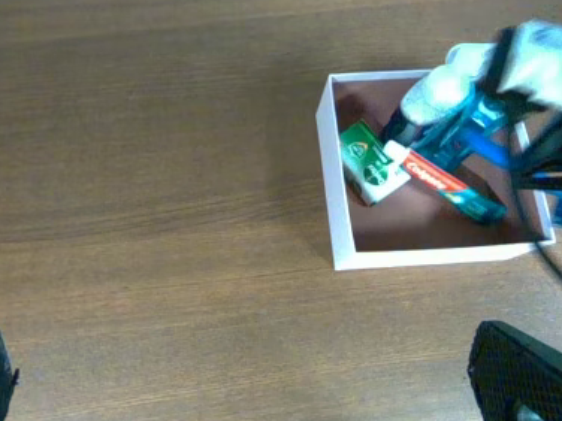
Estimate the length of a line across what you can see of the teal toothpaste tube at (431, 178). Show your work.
Physical span ≈ 14.9 cm
Edges: (384, 149), (500, 220)
Apparent span = √((500 - 384)² + (220 - 149)²) = 136 px
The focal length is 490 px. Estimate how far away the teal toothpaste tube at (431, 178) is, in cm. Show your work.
Distance from the camera = focal length × physical span / apparent span = 490 × 14.9 / 136 = 53.7 cm
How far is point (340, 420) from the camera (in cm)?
48.1
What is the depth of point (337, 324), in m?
0.512
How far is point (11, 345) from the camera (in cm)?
50.3
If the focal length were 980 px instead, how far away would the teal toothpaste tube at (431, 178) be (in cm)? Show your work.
Distance from the camera = focal length × physical span / apparent span = 980 × 14.9 / 136 = 107.4 cm
